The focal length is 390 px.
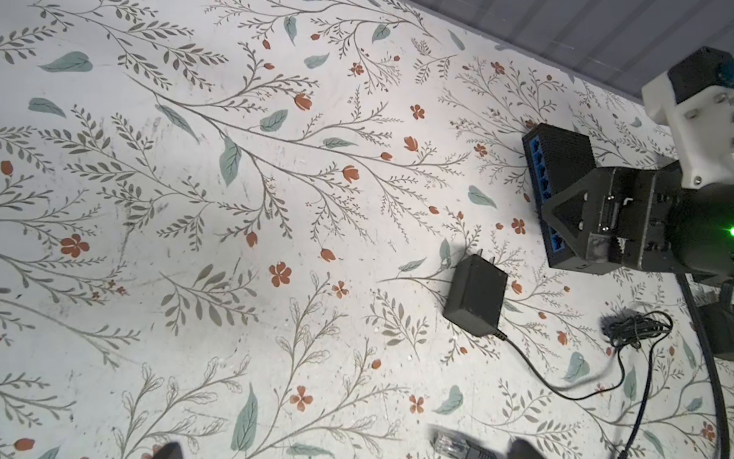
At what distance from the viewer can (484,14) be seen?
20.22 inches

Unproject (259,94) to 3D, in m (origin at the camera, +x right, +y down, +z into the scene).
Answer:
(-0.092, -0.106, 0.331)

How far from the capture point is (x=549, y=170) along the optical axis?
401 mm

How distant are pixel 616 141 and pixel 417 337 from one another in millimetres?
386

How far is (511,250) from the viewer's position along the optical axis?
0.371 meters

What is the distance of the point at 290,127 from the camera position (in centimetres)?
32.9

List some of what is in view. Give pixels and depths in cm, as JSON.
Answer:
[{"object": "plug", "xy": [448, 444], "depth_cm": 27.5}]

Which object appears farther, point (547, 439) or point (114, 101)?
point (547, 439)

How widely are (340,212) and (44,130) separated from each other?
0.690 feet

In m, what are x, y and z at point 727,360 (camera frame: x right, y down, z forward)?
(0.370, 0.126, 0.426)

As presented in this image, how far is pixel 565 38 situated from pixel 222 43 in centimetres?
44.0

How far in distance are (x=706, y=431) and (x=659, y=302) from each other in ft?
0.370

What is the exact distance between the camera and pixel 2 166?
235mm

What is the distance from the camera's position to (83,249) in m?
0.235

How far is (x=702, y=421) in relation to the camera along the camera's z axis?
0.379 metres

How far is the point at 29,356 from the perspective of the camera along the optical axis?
0.205 metres

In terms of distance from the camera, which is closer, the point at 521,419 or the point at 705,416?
the point at 521,419
